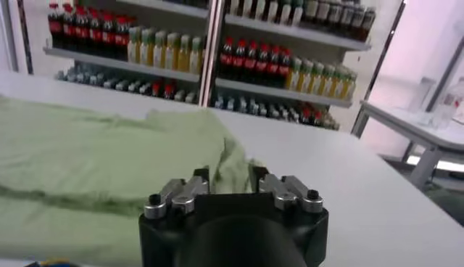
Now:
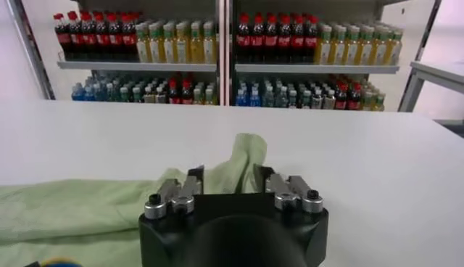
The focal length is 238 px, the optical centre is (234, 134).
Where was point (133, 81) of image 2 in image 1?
[116, 78]
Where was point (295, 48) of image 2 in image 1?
[269, 73]
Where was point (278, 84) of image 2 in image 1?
[252, 102]
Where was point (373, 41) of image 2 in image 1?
[334, 79]
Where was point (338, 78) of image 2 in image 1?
[304, 105]
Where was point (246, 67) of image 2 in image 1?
[225, 82]
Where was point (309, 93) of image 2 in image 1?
[277, 114]
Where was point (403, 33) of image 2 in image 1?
[357, 76]
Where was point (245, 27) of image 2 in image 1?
[229, 48]
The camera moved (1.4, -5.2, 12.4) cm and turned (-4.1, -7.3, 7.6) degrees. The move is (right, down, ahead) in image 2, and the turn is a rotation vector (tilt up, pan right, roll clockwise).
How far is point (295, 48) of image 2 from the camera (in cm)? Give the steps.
Same point in image 1: (269, 73)
Lens distortion: small
With the camera's turn undone = (269, 73) rotated by (4.1, 7.3, -7.6) degrees = (292, 46)
Shift in x = 292 - 295 = -3 px, too small to triangulate
Depth: about 126.5 cm
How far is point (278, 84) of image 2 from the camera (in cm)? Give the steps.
Same point in image 1: (252, 102)
Lens distortion: small
With the camera's turn undone = (252, 102) rotated by (4.1, 7.3, -7.6) degrees = (278, 80)
Shift in y = 80 - 84 = -4 px, too small to triangulate
Depth: about 141.1 cm
